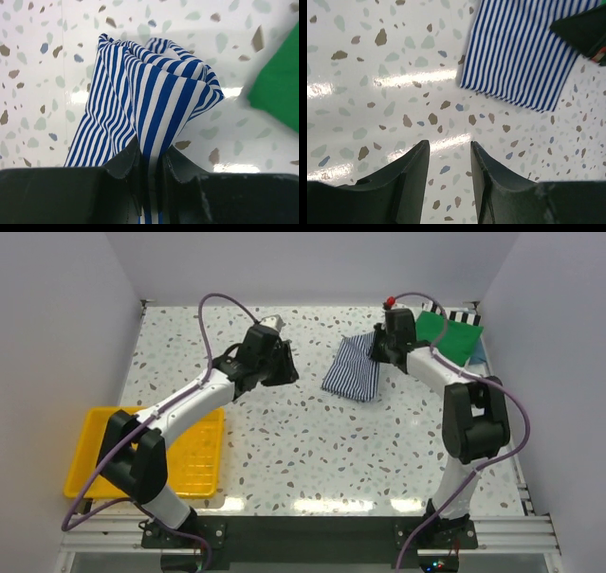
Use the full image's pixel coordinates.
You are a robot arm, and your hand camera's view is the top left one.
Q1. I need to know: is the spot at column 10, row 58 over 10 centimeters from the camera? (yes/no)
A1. Yes

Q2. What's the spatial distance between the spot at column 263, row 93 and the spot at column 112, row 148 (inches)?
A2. 6.8 inches

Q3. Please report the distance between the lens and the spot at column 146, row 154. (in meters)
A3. 0.107 meters

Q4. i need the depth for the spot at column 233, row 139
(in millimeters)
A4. 211 millimeters

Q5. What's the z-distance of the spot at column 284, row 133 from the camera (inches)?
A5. 7.9 inches

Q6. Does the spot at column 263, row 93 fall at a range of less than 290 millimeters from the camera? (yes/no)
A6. Yes

